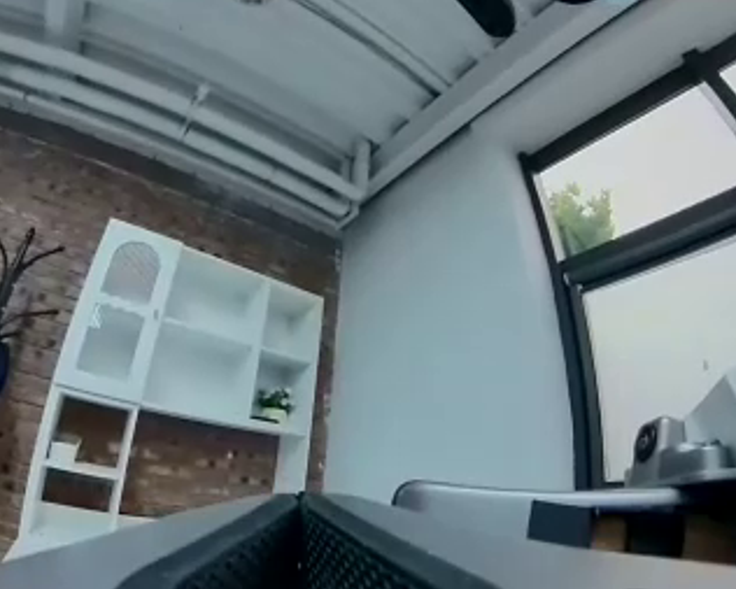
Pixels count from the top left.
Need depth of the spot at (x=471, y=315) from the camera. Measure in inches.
56.9 in

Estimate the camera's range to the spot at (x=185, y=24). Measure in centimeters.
135.4 cm

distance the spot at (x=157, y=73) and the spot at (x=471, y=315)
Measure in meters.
2.013 m

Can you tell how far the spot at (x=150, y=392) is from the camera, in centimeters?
122.5 cm

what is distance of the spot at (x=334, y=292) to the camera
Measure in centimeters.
219.6 cm

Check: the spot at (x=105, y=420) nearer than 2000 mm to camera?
Yes

